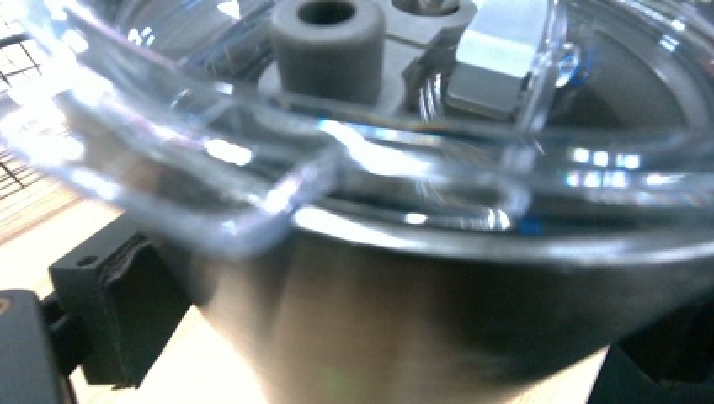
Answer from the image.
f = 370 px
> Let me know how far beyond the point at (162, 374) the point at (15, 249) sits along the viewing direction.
Around 36mm deeper.
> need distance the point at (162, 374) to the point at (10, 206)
~149mm
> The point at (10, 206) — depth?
That's 214mm.
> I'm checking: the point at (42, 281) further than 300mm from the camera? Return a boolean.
false
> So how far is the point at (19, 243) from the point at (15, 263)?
approx 14mm
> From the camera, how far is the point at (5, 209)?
I'd say 212mm.
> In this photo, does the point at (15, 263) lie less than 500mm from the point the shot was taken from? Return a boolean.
true
